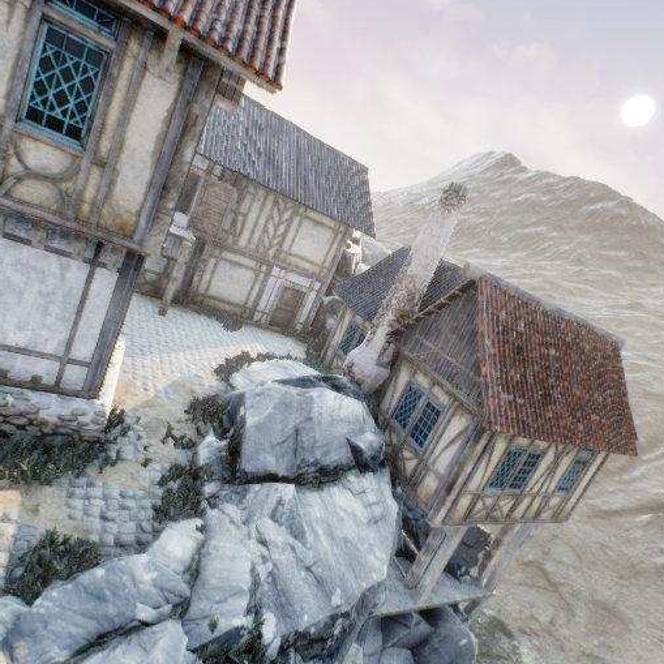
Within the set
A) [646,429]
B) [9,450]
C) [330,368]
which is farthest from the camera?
[646,429]

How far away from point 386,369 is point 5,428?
907 centimetres

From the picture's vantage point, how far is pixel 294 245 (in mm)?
18677

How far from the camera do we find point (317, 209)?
58.2 ft

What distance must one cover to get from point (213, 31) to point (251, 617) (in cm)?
791

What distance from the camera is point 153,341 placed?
44.3 feet

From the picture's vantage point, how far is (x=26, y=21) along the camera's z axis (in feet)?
17.3

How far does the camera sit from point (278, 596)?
6.43m

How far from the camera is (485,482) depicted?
409 inches

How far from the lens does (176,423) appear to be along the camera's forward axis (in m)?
9.93

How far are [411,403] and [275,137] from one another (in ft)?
43.1

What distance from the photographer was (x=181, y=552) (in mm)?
6494

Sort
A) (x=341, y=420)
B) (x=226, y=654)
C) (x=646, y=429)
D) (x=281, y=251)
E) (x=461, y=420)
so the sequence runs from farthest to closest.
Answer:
1. (x=646, y=429)
2. (x=281, y=251)
3. (x=341, y=420)
4. (x=461, y=420)
5. (x=226, y=654)

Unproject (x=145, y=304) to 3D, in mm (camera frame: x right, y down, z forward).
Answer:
(-6953, -1036, 16143)

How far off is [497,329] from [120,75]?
350 inches

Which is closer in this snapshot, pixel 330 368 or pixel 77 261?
pixel 77 261

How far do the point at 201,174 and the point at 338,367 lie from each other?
9024 millimetres

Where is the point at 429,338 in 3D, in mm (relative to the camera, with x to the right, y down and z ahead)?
(2779, 180, 11580)

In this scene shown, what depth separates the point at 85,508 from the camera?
687cm

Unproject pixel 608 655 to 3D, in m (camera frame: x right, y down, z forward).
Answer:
(14.23, 16.60, 20.68)

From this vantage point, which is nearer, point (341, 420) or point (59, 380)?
point (59, 380)

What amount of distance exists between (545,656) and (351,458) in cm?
1845

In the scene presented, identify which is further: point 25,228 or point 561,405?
point 561,405
